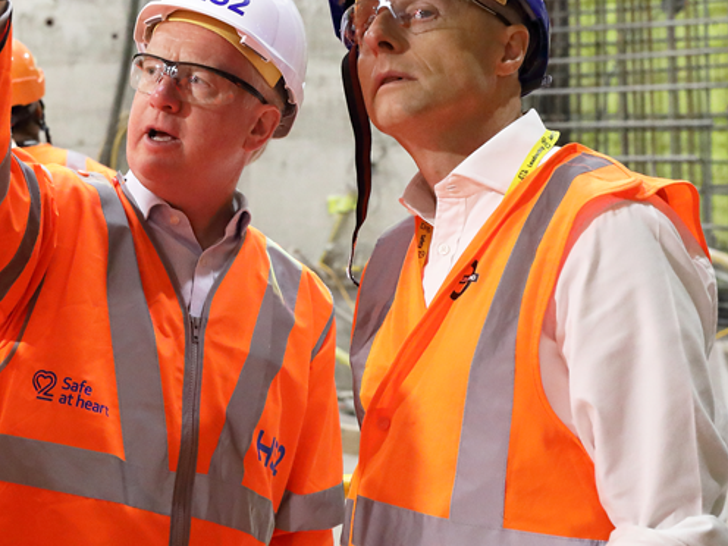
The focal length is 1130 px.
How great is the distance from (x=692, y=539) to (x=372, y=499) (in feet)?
1.95

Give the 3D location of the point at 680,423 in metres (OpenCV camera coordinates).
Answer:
(0.43, 0.20, 1.66)

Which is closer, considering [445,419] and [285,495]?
[445,419]

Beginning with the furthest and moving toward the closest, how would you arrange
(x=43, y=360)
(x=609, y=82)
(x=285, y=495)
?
(x=609, y=82) > (x=285, y=495) > (x=43, y=360)

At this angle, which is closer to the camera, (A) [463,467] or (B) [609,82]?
(A) [463,467]

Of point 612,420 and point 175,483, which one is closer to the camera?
point 612,420

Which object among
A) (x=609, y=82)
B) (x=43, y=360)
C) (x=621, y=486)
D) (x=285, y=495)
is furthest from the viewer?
(x=609, y=82)

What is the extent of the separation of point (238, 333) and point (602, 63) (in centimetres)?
985

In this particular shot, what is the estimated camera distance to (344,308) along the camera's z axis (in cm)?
1165

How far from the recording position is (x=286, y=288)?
2455 mm

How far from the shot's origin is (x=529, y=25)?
2218 millimetres

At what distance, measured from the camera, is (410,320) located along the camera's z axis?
6.91ft

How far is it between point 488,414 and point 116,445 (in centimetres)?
68

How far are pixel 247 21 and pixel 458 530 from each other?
3.74ft

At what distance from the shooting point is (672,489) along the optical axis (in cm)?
165

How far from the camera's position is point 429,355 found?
1.97 meters

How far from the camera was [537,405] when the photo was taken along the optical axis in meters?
1.81

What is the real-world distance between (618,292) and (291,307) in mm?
871

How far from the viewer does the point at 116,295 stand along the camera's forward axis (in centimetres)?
211

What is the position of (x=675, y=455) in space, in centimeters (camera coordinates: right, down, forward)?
(42, 25, 166)

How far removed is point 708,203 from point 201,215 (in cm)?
970

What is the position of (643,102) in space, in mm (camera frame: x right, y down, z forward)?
(2686, -1681, 11423)

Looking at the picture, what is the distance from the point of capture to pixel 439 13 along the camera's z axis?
2.11 meters
